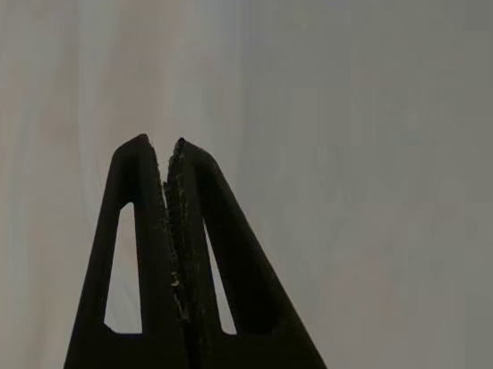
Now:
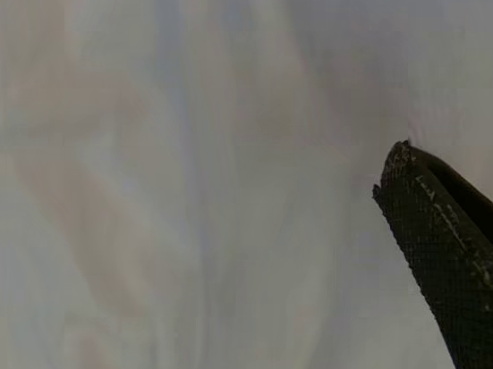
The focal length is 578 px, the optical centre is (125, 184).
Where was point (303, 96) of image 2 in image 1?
[309, 223]
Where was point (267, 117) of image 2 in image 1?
[283, 235]
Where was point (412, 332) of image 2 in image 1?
out of view
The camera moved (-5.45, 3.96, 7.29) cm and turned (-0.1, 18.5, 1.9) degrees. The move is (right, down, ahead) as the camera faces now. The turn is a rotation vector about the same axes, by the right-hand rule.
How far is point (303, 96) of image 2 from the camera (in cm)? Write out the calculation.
In image 1: (309, 223)
Lens distortion: small
Without the rotation = (309, 223) rotated by (0.1, -18.5, -1.9) degrees = (118, 217)
Shift in x = 118 - 303 = -185 px
Pixels from centre = 118 - 125 = -7 px
Depth = (focal length · move right - pixels from centre · move ahead) / shift = (578 · (-5.45) - (-7) · 7.29) / (-185) = (-3150.1 - (-51.03)) / (-185) = -3099.07 / (-185) = 16.8 cm
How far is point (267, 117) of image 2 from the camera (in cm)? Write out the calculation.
In image 1: (283, 235)
Lens distortion: small
Without the rotation = (283, 235) rotated by (0.1, -18.5, -1.9) degrees = (94, 230)
Shift in x = 94 - 267 = -173 px
Pixels from centre = 94 - 125 = -31 px
Depth = (focal length · move right - pixels from centre · move ahead) / shift = (578 · (-5.45) - (-31) · 7.29) / (-173) = (-3150.1 - (-225.99)) / (-173) = -2924.11 / (-173) = 16.9 cm
